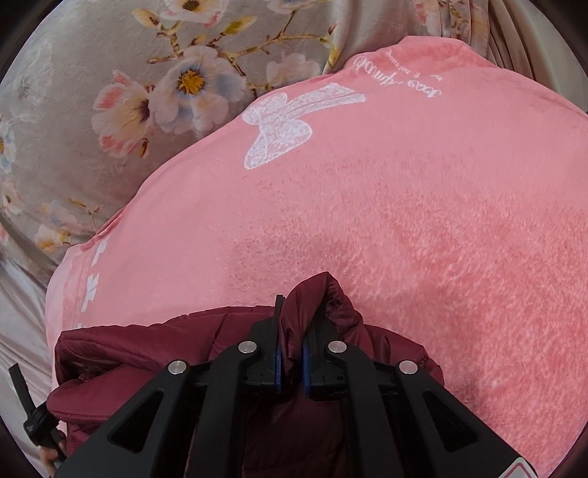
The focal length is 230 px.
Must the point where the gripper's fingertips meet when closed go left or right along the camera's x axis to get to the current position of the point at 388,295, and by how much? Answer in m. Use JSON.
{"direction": "right", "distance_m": 0.051}

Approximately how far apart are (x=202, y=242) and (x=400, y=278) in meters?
0.209

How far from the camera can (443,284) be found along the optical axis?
0.350 ft

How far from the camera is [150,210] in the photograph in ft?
1.269

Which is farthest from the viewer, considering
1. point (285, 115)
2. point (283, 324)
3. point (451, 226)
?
point (285, 115)

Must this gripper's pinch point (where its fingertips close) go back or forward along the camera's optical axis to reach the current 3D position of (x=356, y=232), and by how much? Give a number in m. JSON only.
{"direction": "forward", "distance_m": 0.026}

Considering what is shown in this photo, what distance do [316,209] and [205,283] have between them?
12.1 cm

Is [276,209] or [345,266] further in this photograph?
[276,209]

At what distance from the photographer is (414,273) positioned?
11.9cm

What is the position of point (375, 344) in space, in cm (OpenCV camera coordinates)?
(3.9, 4.6, 9.9)

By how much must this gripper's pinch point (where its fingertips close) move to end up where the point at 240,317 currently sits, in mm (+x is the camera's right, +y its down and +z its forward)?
(-35, 5, 6)

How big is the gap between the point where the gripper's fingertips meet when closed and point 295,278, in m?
0.032

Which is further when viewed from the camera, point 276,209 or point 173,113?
point 173,113

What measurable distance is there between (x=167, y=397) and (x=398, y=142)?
251 mm

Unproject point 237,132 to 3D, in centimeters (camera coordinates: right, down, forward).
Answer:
(-11.8, -23.9, 41.3)

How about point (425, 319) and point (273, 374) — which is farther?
point (425, 319)

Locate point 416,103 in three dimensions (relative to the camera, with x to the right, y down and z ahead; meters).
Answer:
(0.160, -0.193, 0.224)

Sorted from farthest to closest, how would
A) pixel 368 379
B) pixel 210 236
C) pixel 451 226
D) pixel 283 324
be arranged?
pixel 210 236, pixel 451 226, pixel 283 324, pixel 368 379

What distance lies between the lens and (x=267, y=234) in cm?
19.8

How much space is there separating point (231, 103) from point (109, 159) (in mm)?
337

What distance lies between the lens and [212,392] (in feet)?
0.183

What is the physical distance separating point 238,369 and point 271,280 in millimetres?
100

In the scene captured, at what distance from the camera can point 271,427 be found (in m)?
0.085

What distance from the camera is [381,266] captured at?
0.132 meters

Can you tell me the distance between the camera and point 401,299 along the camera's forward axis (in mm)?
115

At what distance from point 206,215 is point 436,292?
0.861ft

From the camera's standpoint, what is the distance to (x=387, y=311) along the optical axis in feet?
0.376
